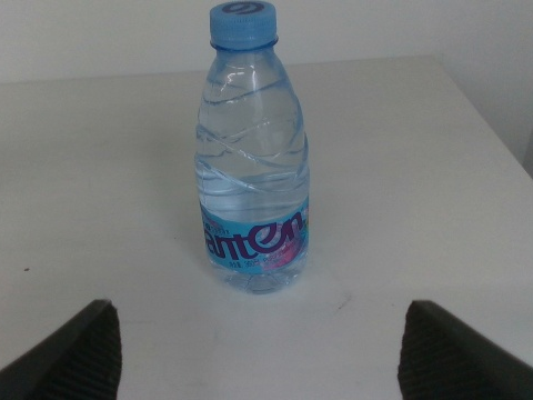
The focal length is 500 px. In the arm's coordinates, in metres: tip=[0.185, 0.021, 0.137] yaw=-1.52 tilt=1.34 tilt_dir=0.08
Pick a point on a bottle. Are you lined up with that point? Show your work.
Bottle: pixel (251, 139)
Spot straight below the gripper: below the picture
Offset right in the picture ≈ -0.001 m
Offset up in the picture ≈ 0.148 m
Picture right, in the arm's axes = (cos(yaw), sin(yaw)) = (cos(-1.52), sin(-1.52)) = (0.051, -0.999)
Picture up, in the arm's axes = (-sin(yaw), cos(yaw)) = (0.999, 0.051)
Move = offset right × picture right + offset up × picture up = -0.001 × (0.051, -0.999) + 0.148 × (0.999, 0.051) = (0.148, 0.009) m
New position = tip + move = (0.185, 0.021) + (0.148, 0.009) = (0.333, 0.030) m
Length of the move = √(0.148² + 0.009²) = 0.148 m
Lined up (within 0.02 m)? 0.148 ≥ 0.02, so no
